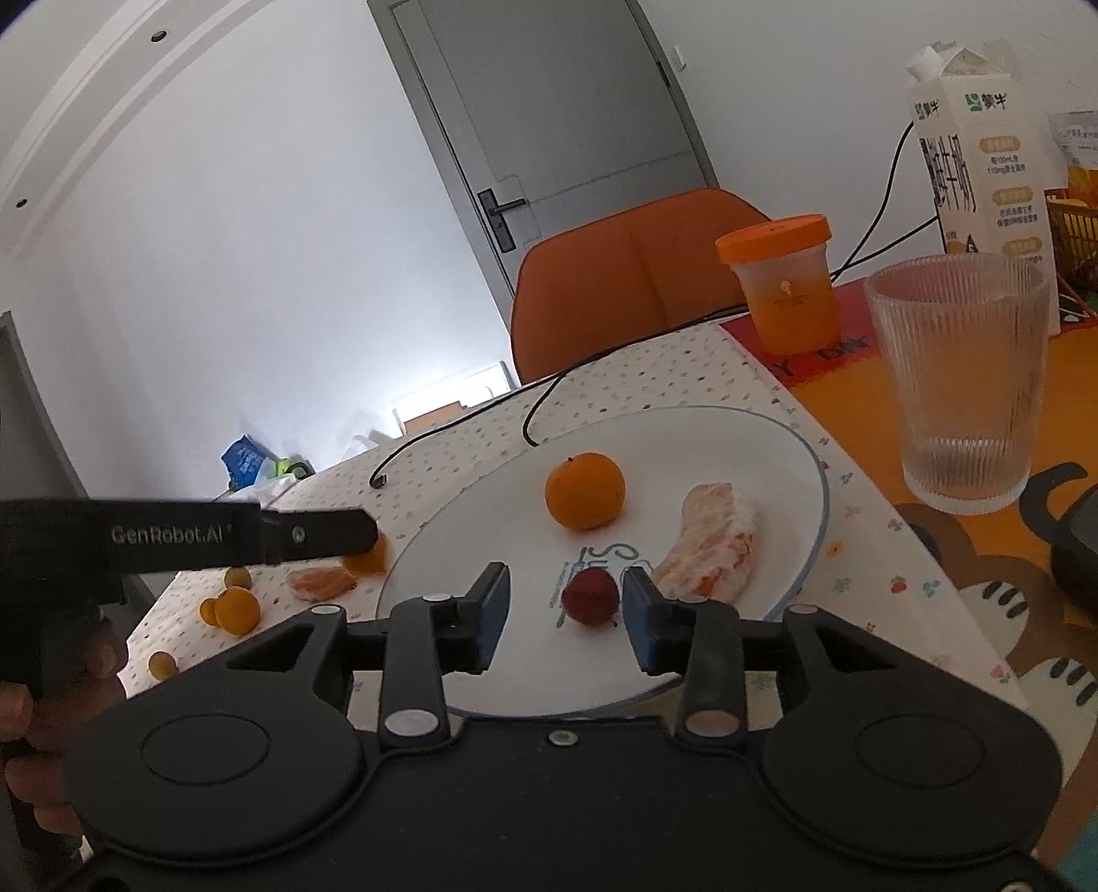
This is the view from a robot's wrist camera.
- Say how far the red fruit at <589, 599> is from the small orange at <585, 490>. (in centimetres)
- around 7.4 centimetres
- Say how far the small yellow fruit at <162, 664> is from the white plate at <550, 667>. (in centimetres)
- around 34.6 centimetres
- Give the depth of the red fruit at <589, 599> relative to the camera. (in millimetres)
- around 206 millimetres
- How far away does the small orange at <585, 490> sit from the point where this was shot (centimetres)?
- around 26.8 centimetres
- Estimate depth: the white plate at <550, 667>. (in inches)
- around 7.8 inches
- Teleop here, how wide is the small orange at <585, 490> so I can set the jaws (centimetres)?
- around 4.4 centimetres
